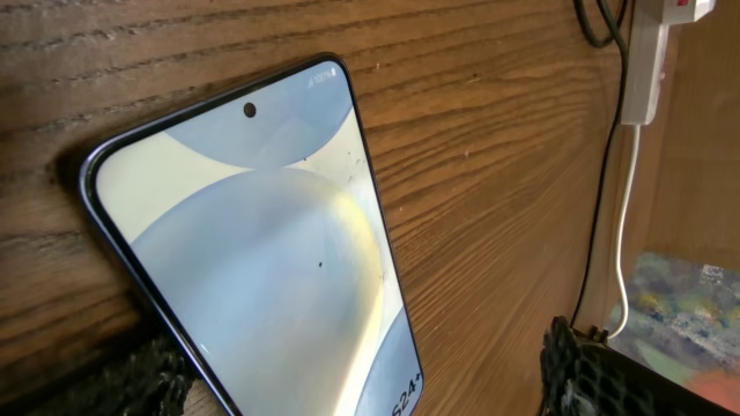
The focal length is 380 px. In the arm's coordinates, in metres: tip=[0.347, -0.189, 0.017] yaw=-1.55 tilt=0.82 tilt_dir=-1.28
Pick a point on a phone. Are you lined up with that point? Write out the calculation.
Phone: pixel (229, 194)
Where the gripper would land if lowered vertically: (295, 298)
Error right in the image: about -0.017 m
Error up in the image: about 0.035 m
Image right, in the arm's axes = (cos(yaw), sin(yaw)) = (cos(-1.55), sin(-1.55)) = (0.021, -1.000)
Image up, in the arm's axes = (-sin(yaw), cos(yaw)) = (1.000, 0.021)
Move = error right * image right + error up * image up = -0.017 * (0.021, -1.000) + 0.035 * (1.000, 0.021) = (0.035, 0.018) m
Goal = tip + move = (0.347, -0.189) + (0.035, 0.018) = (0.382, -0.171) m
Distance to move = sqrt(0.035^2 + 0.018^2) = 0.039 m
Lined up (within 0.02 m)? 0.039 >= 0.02, so no
